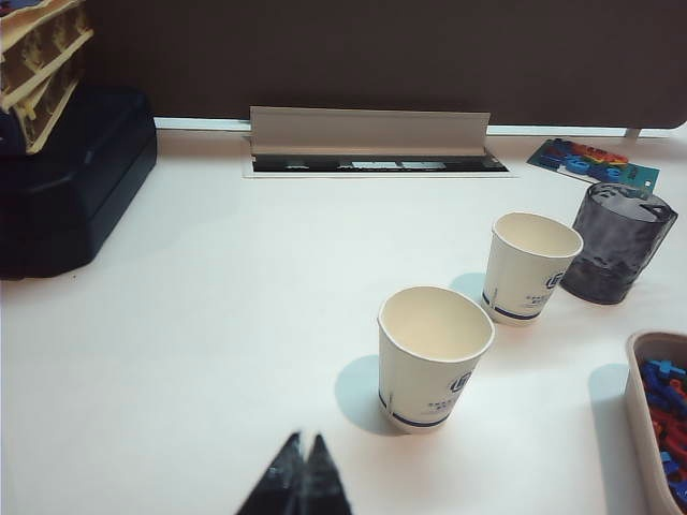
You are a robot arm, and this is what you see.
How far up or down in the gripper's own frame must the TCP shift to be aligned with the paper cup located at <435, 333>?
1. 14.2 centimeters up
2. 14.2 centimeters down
2
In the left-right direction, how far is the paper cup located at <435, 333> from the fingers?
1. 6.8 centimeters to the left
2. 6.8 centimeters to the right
2
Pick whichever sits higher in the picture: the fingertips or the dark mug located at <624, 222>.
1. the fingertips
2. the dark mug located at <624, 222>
2
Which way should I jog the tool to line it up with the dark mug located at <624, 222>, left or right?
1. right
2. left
1
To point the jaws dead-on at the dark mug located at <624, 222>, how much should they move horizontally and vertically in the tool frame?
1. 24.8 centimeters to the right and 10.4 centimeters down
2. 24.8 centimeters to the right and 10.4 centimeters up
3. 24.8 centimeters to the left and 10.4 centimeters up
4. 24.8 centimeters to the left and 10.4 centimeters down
1
